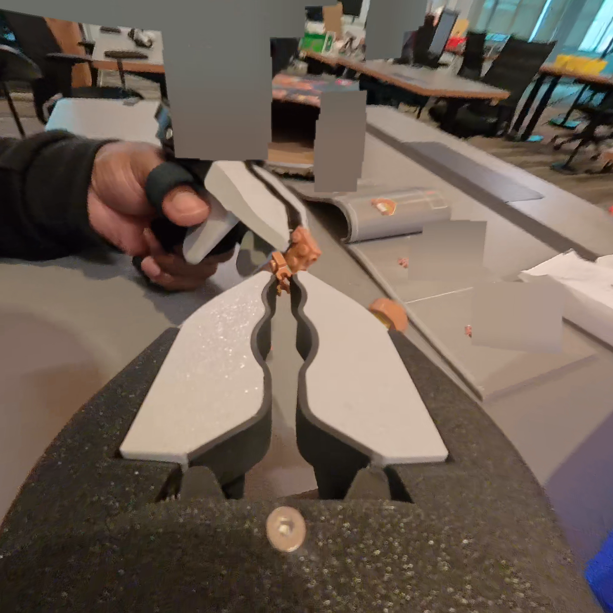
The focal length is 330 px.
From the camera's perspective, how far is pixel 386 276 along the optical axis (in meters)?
0.314

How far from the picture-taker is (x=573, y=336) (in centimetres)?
29.1

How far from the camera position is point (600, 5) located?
16.726ft

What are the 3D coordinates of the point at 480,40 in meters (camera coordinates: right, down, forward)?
(1.905, -2.934, 3.737)

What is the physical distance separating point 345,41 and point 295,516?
13.961 feet

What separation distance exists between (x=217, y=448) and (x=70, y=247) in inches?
11.50

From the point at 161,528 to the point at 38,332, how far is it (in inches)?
9.18

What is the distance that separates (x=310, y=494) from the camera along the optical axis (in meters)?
0.172

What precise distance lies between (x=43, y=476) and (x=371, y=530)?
0.057 m

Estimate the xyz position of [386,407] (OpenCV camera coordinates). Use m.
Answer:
(0.017, 0.022, 0.075)

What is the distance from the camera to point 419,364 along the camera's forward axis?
87 mm

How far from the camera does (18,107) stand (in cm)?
273.3

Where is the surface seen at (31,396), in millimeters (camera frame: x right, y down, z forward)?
(-160, 52, 184)

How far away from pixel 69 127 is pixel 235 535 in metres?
0.656

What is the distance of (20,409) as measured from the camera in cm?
17.7

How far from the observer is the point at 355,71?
286.1cm

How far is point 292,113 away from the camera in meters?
0.600
